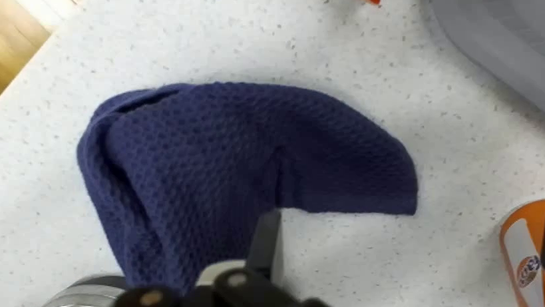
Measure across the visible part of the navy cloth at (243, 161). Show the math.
Actual size ≈ 16.3 cm
Edge pixels: (97, 213), (367, 118)
Size in pixels = √((367 - 97)² + (213 - 118)²) = 286 px
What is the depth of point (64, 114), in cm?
32.0
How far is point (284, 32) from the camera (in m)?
0.27
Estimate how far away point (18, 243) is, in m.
0.39
